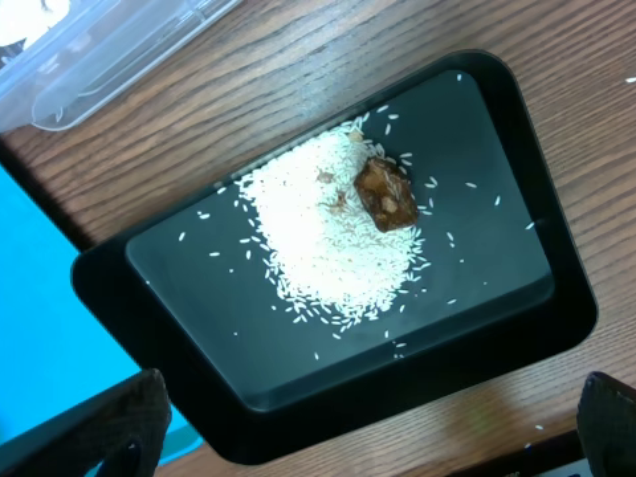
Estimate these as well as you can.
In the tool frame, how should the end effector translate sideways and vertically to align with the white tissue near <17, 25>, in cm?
18.0 cm left, 7.9 cm up

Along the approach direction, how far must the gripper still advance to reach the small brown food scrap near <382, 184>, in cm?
16.1 cm

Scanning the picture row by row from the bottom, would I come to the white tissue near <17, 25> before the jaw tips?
no

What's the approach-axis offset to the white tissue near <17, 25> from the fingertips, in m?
0.167 m

